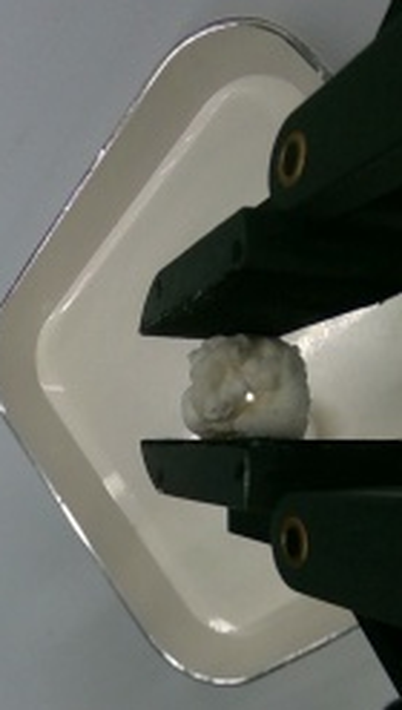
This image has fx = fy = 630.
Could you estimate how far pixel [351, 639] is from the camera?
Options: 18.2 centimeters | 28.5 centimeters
18.2 centimeters
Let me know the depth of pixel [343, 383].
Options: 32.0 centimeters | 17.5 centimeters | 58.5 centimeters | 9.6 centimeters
17.5 centimeters
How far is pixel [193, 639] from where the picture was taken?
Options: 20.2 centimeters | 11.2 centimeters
20.2 centimeters
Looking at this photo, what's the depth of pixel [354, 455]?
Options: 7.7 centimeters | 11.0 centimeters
7.7 centimeters
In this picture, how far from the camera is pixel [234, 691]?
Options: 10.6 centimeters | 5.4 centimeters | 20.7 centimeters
20.7 centimeters
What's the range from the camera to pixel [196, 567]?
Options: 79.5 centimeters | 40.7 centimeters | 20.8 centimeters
20.8 centimeters
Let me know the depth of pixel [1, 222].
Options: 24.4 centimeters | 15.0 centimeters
24.4 centimeters
